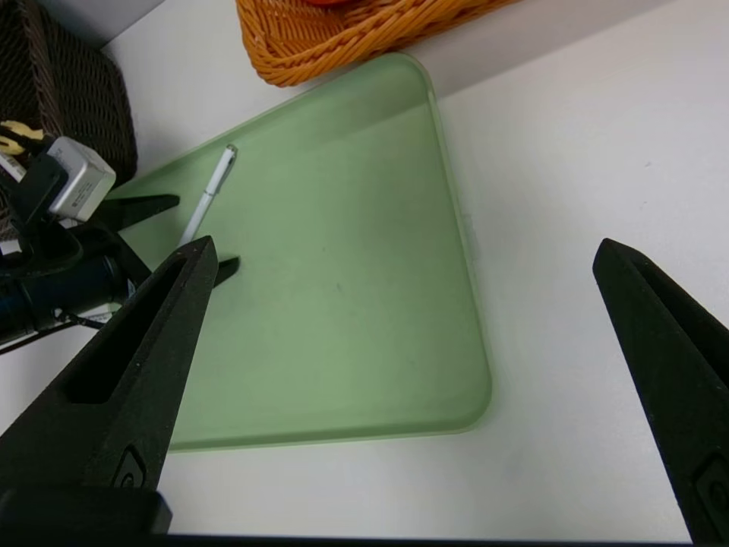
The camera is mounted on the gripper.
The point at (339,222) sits 15.1in from the camera.
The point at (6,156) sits 22.9in from the camera.
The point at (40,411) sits 2.7in from the camera.
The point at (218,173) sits 17.1in from the camera.
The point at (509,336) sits 12.6in from the camera.
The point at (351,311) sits 14.9in from the camera.
